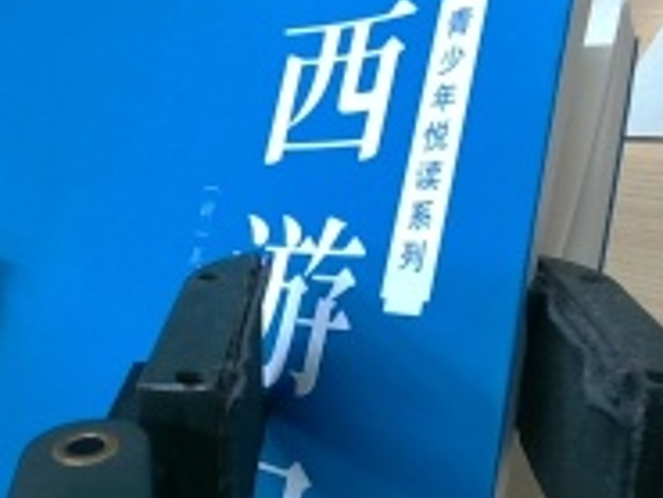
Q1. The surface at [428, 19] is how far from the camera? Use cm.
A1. approximately 10.1cm

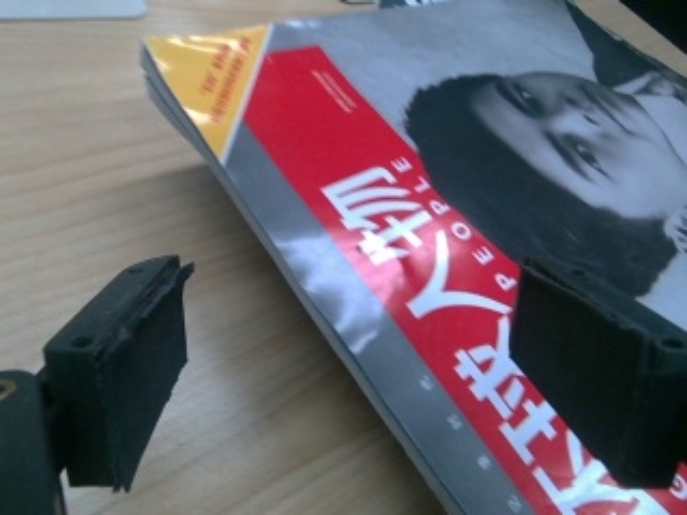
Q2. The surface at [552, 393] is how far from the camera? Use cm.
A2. approximately 8.8cm

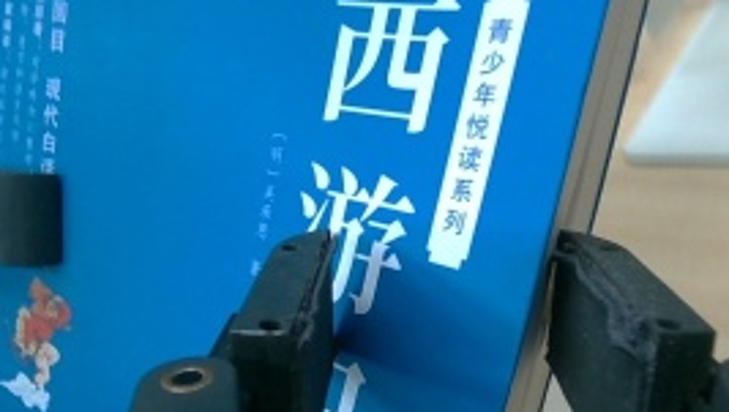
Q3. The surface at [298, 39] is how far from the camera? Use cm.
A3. approximately 11.5cm

